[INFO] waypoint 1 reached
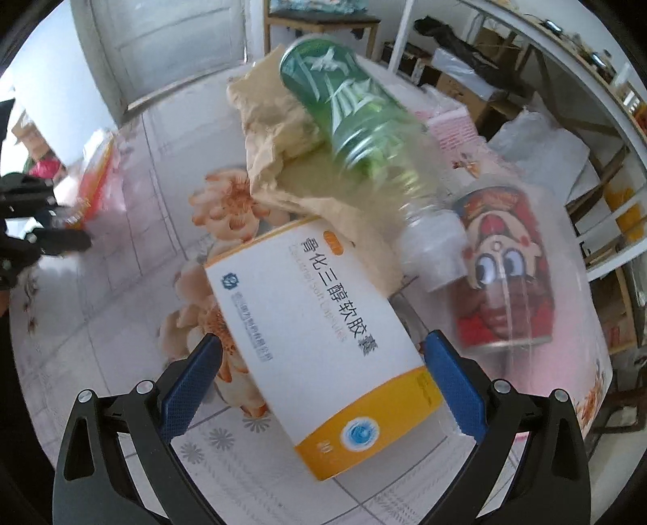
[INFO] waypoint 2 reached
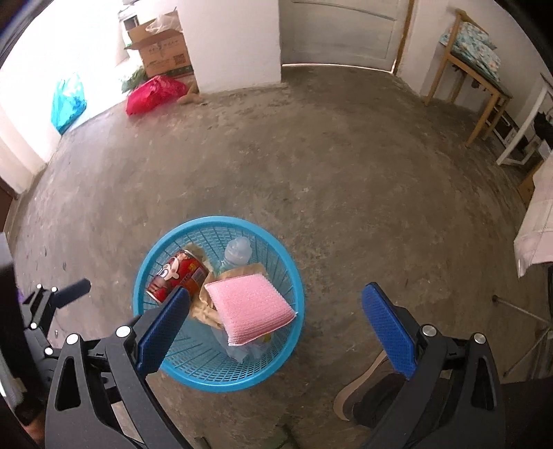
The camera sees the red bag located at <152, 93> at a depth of 73.2 cm.
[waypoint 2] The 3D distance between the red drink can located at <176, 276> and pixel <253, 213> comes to 31.2 cm.
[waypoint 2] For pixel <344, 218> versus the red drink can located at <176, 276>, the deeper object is pixel <344, 218>.
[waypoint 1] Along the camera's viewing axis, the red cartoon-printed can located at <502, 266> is 11.7 cm out.
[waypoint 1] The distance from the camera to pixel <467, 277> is 13.6 cm.
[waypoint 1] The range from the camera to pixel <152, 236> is 13.5 cm.
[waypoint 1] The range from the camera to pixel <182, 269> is 13.0 cm.
